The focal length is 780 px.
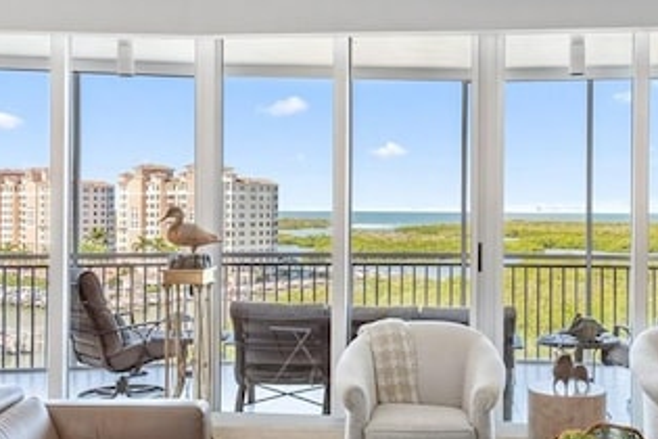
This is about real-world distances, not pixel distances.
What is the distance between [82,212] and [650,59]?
3629 mm

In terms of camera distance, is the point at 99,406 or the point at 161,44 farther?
the point at 161,44

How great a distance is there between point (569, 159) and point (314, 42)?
68.9 inches

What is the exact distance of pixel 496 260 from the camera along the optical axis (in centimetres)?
471

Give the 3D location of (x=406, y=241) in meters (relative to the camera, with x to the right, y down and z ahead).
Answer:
(0.49, 0.14, 4.90)

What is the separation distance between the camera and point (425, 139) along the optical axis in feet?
15.9

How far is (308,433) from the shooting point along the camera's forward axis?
16.2 ft

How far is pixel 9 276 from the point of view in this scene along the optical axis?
5.23m

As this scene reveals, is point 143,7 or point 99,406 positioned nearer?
point 99,406

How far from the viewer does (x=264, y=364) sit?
16.5 ft

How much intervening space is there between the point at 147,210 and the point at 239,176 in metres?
0.62

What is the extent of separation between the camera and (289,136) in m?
5.03

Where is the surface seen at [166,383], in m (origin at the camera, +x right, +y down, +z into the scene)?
(-0.97, 0.99, 4.95)

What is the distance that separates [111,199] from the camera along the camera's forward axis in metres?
5.15

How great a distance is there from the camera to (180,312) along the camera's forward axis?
16.1 feet

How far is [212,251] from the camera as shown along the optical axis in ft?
16.7

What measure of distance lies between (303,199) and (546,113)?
1.60 metres

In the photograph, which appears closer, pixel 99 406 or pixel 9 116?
pixel 99 406

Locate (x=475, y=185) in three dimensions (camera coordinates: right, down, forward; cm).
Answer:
(90, -21, 474)

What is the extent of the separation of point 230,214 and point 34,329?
1.47m

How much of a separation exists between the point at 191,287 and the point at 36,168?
1232 millimetres
